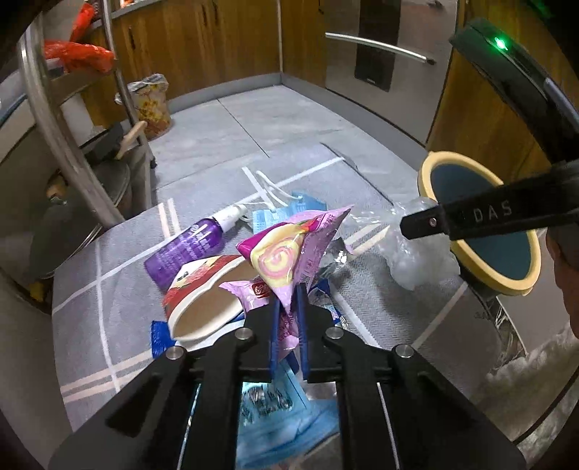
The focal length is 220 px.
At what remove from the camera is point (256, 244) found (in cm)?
12.7

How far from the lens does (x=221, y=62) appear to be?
0.953m

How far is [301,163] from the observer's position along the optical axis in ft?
1.020

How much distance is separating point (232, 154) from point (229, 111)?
17.59 inches

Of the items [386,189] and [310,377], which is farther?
[386,189]

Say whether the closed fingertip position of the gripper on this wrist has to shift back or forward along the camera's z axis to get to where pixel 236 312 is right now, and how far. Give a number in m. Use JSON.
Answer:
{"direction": "forward", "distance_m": 0.032}

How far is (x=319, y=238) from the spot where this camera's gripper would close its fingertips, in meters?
0.039

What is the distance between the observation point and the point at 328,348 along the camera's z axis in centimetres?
7.1

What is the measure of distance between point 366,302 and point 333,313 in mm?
46

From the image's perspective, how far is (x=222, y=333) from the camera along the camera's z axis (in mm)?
151

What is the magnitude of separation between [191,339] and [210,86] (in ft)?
4.535

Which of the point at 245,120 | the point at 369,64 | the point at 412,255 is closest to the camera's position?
the point at 412,255

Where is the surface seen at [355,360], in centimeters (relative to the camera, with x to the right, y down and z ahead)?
(2.2, 3.9, 6.1)

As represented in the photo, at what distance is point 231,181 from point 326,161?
0.141m

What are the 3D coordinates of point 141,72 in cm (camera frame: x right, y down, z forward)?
(-78.7, -89.0, 75.6)

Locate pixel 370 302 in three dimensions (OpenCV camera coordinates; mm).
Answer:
(78, 61, 193)

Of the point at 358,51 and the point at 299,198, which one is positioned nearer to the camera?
the point at 299,198

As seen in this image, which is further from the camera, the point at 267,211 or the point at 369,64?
the point at 369,64

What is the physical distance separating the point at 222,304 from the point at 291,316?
7.0 centimetres

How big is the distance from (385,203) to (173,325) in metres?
0.263

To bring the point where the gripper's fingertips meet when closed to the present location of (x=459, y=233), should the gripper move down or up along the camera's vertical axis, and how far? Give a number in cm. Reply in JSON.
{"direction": "up", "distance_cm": 3.7}

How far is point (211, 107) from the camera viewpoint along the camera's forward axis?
1049 millimetres

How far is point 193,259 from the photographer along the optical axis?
0.205 metres

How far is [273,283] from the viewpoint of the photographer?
112 mm

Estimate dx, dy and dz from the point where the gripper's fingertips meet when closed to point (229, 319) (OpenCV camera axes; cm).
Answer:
(-4.4, 2.9, 2.8)

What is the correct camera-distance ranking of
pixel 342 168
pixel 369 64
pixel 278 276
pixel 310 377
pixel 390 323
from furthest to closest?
pixel 369 64 → pixel 342 168 → pixel 390 323 → pixel 278 276 → pixel 310 377

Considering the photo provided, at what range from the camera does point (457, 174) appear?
305 mm
